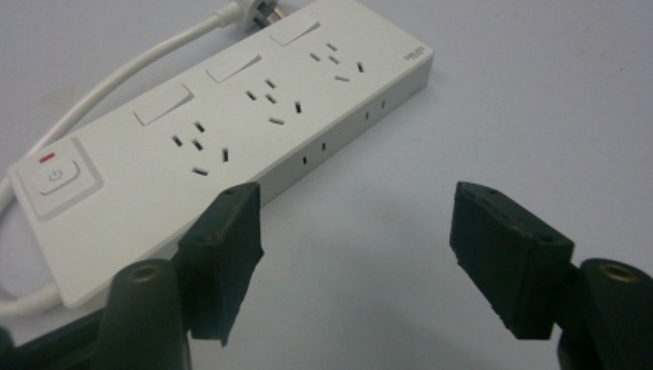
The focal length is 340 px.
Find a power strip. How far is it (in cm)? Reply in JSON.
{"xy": [248, 119], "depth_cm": 16.9}
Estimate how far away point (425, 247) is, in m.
0.159
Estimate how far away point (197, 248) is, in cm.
6.9
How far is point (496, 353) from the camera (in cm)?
13.6
